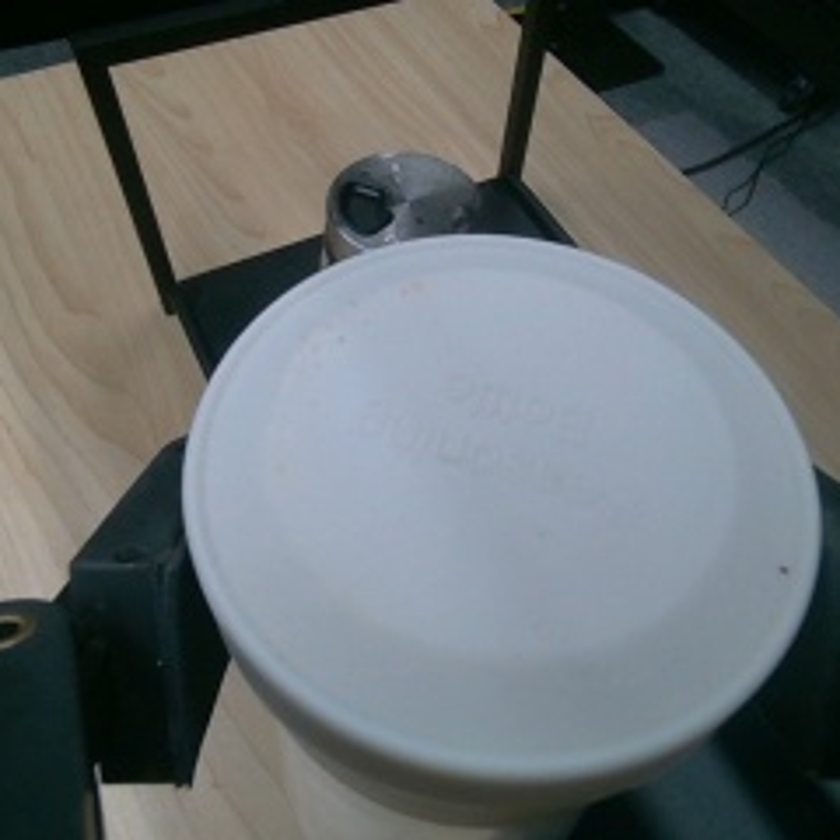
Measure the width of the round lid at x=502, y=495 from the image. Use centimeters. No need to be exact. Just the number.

6

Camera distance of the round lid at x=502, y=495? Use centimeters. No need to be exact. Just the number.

7

